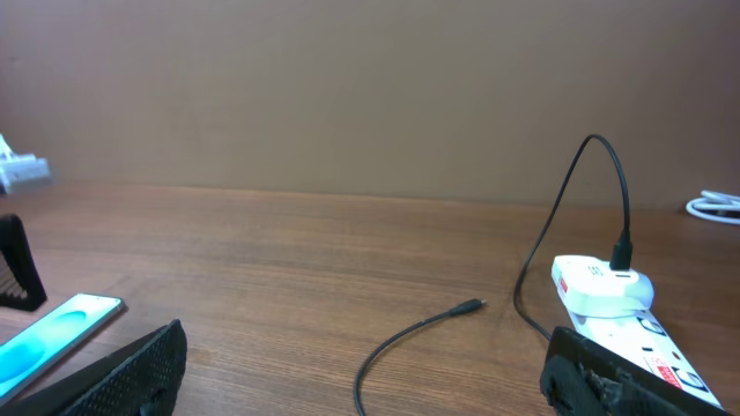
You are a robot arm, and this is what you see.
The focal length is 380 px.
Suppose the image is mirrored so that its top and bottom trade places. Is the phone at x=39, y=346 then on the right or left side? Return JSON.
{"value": "left"}

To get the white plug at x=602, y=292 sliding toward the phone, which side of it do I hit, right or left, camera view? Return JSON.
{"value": "right"}

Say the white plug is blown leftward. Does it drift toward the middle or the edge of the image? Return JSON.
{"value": "the middle"}

